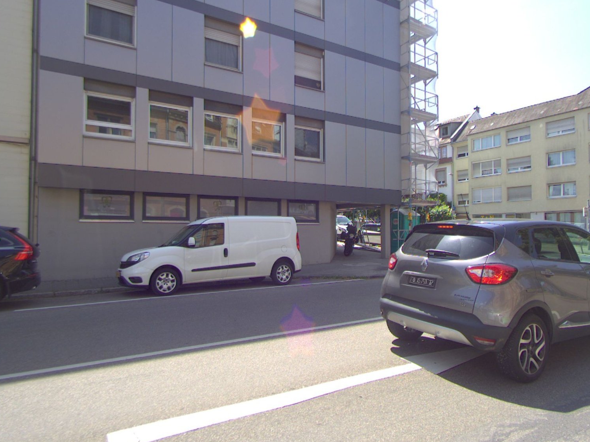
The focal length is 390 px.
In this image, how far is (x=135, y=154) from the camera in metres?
11.6

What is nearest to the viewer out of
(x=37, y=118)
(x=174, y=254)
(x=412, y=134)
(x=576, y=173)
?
(x=174, y=254)

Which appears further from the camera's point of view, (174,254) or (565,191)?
(565,191)

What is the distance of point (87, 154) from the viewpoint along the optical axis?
36.0 feet

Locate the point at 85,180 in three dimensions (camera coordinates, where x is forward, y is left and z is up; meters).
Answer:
(10.92, 5.92, 1.09)

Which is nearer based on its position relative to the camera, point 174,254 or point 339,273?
point 174,254

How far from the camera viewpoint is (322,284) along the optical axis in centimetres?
997

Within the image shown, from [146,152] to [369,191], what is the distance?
910 centimetres

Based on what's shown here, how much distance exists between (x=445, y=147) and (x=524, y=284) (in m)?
51.8

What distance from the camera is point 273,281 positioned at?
34.4 ft

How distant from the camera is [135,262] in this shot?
8.60 m

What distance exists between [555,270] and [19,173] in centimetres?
1220

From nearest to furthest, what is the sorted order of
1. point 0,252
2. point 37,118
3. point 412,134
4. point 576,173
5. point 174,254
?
point 0,252 → point 174,254 → point 37,118 → point 412,134 → point 576,173

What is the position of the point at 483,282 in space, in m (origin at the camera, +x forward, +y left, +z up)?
(3.74, -1.82, -0.57)

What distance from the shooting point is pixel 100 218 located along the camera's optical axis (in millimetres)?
11544

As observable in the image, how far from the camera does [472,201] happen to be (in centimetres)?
4527

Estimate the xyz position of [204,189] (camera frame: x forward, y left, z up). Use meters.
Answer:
(12.73, 2.99, 1.00)

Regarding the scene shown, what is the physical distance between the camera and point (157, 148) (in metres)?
11.9

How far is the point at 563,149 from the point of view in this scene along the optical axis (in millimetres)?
37957

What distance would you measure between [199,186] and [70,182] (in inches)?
143

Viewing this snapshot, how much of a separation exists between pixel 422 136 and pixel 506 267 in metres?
15.2

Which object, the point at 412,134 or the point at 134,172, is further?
the point at 412,134

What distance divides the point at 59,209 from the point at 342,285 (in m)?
8.20
